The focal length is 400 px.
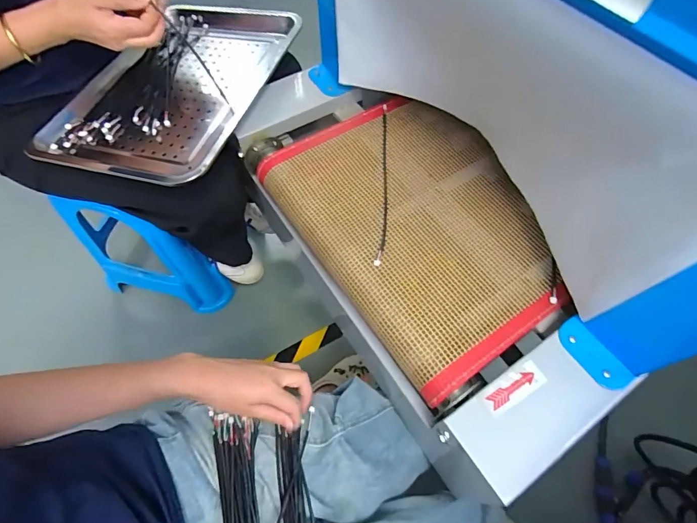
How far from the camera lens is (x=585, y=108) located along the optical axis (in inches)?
13.17

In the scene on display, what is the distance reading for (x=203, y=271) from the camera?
0.98 m

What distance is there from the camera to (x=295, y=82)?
62.3 cm

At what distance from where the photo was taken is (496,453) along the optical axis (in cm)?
36.8

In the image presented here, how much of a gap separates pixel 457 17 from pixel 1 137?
692 mm

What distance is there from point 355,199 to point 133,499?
414 mm

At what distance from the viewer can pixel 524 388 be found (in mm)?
397

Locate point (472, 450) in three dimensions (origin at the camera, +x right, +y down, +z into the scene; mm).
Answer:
(116, 177, 372)

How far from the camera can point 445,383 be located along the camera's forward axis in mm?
409

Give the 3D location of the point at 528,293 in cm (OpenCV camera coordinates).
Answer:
(21.2, 3.8, 46.0)

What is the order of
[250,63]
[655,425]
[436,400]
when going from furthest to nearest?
[655,425] > [250,63] > [436,400]

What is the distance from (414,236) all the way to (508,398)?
22.9 cm

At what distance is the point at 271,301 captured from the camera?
113.6cm

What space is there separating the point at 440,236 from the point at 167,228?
0.44m

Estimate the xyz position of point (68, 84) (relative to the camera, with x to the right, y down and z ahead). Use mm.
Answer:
(-445, -283, 643)

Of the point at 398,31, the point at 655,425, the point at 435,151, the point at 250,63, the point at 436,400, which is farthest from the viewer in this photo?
the point at 655,425

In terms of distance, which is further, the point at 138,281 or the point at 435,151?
the point at 138,281

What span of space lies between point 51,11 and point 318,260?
1.578 feet

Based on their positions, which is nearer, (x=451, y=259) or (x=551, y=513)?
(x=451, y=259)

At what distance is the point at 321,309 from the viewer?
3.551ft

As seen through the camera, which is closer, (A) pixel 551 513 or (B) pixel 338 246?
(B) pixel 338 246

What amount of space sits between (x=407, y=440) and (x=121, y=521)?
1.093ft

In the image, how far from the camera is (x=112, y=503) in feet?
1.17
